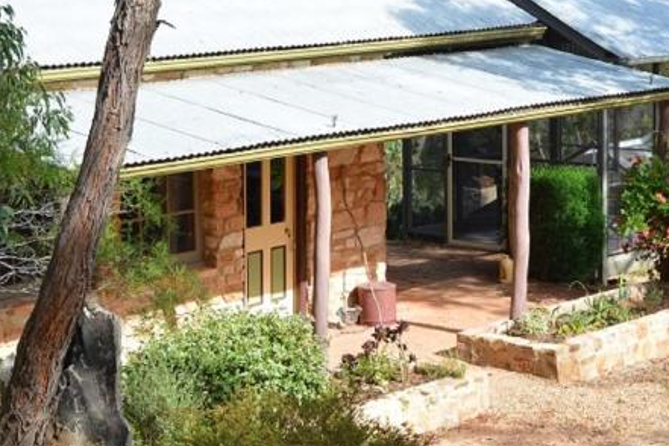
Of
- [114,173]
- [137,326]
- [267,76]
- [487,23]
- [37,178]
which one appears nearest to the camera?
[114,173]

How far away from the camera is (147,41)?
7.56 m

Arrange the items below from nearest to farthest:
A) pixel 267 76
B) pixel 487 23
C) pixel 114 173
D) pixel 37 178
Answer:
pixel 114 173 < pixel 37 178 < pixel 267 76 < pixel 487 23

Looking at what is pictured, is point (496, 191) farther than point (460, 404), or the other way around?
point (496, 191)

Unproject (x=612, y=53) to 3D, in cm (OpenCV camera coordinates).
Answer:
(316, -193, 1748)

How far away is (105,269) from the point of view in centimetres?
1118

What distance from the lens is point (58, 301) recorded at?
7.52 meters

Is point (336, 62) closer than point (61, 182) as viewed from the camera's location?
No

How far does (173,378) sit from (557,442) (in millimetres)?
3006

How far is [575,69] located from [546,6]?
1.73 m

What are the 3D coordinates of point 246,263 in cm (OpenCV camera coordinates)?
(-80, 37, 1454)

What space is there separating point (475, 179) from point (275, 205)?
4.98 m

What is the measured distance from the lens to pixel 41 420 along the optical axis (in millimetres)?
7586

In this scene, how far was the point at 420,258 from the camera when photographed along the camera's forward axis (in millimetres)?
18814

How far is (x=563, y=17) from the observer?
1801 cm

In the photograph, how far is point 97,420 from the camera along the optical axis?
7.99 m

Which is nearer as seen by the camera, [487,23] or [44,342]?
[44,342]

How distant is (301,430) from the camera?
8.07m

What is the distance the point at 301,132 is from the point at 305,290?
2.82 metres

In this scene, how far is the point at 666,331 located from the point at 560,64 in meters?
3.59

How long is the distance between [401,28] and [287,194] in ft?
7.76

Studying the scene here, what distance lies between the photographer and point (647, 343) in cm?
1438

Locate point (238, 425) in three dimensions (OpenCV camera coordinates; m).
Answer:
(-0.49, 1.05, 8.23)
